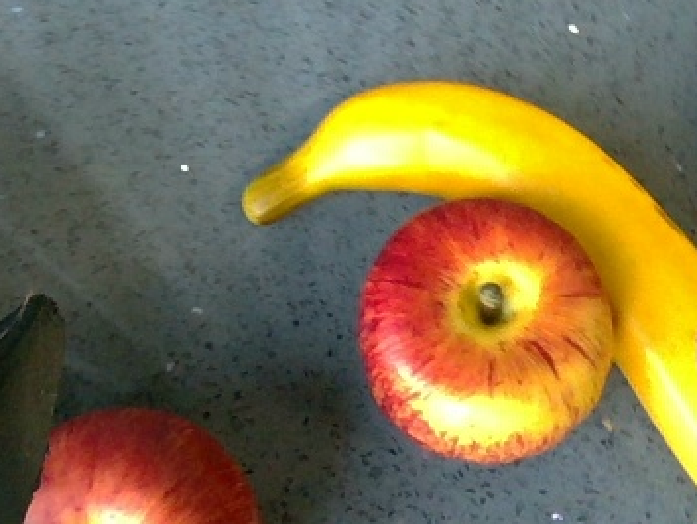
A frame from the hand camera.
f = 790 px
Distance from the claw tips to the apple located at (x=485, y=304) is estimated at 4.3 inches.
